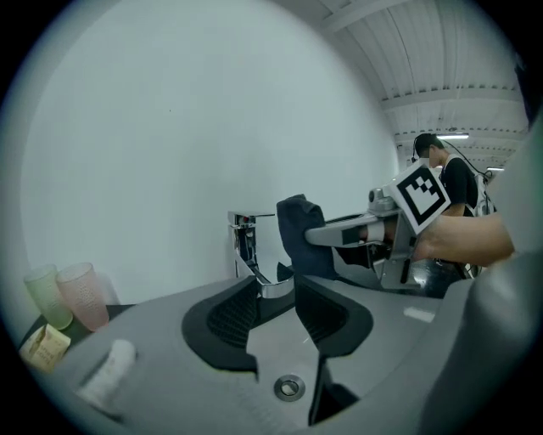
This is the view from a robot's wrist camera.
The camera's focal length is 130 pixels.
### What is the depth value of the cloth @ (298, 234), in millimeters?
~190 mm

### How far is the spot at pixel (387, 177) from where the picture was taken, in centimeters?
~122.7 cm

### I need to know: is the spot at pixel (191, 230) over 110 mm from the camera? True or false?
true

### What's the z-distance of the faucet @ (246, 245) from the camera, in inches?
~8.0 in

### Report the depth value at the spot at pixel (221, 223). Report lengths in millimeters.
~255 mm

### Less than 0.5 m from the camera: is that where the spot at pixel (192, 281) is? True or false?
true

